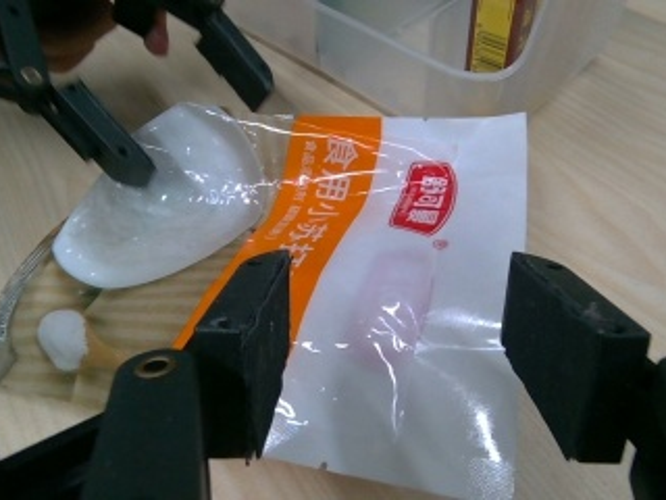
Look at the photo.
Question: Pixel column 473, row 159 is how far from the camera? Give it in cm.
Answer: 17.9 centimeters

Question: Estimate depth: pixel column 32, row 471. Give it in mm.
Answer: 61 millimeters

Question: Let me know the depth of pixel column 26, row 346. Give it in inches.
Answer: 7.2 inches

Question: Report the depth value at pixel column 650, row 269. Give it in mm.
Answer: 176 millimeters

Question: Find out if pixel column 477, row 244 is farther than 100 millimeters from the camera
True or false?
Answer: true

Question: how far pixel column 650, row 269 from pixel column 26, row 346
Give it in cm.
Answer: 25.2 centimeters

